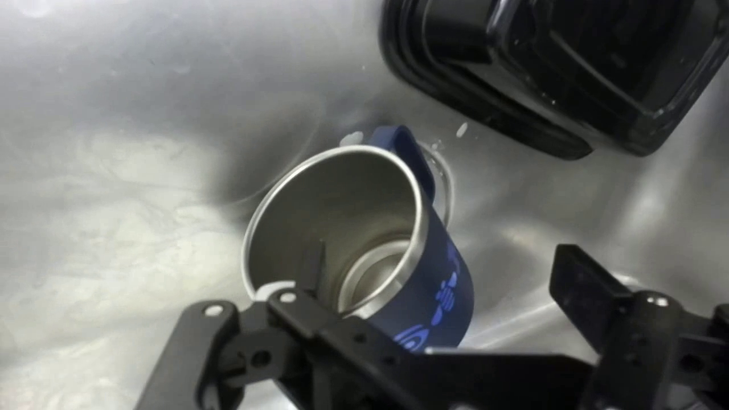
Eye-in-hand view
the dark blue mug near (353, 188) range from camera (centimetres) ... 21
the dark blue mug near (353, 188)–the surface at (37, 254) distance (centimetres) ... 14
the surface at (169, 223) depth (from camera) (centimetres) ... 20
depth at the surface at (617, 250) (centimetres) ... 39
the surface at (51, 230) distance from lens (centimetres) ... 17
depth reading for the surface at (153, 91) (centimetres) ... 16
